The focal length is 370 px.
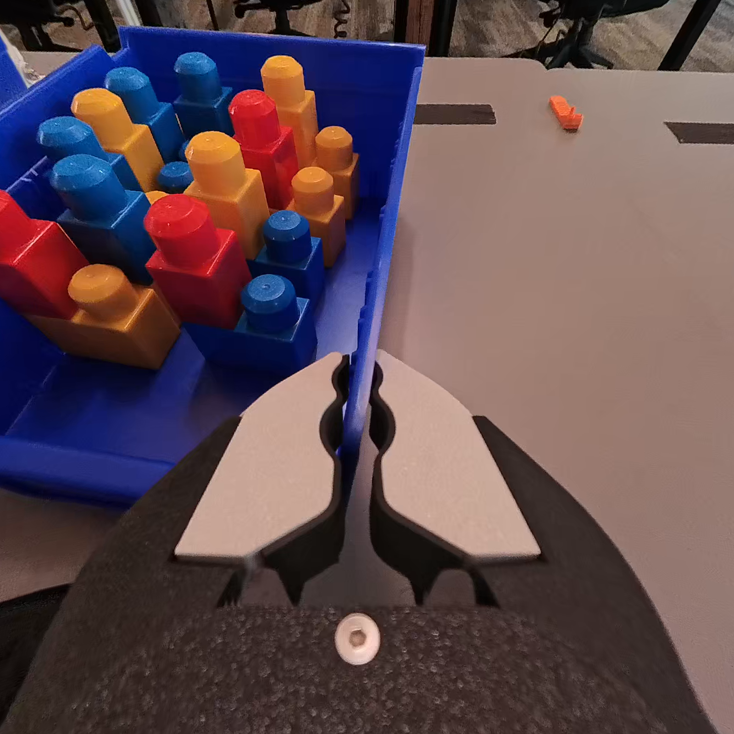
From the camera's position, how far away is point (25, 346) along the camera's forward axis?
7.89 inches

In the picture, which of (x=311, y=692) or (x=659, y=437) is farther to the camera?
(x=659, y=437)

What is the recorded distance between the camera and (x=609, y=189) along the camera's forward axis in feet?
1.167

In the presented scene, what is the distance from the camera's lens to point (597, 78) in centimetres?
51.0

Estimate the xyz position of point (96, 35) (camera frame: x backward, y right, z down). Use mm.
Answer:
(-2428, -1766, -2149)

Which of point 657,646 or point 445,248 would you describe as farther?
point 445,248

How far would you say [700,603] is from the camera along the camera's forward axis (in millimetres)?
166

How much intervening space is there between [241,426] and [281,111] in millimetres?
238

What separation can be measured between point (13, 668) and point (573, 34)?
272.5 centimetres

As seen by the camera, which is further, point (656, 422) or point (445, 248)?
point (445, 248)

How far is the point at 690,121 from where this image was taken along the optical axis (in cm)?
44.9

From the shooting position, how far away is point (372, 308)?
0.420ft

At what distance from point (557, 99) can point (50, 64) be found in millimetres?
623

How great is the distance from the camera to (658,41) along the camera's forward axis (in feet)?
8.531

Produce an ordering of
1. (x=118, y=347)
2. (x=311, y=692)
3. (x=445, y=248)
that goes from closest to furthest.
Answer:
(x=311, y=692) → (x=118, y=347) → (x=445, y=248)

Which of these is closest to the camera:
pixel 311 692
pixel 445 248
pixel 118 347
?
pixel 311 692

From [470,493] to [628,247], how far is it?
32.4 centimetres

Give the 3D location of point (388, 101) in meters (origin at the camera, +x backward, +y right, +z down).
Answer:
(-0.268, 0.015, -0.187)

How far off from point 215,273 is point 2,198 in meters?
0.095

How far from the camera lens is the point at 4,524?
173 mm

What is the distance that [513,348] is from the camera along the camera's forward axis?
244mm

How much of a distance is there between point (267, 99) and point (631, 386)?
275 mm

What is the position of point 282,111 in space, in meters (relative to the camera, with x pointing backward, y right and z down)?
(-0.243, -0.055, -0.164)
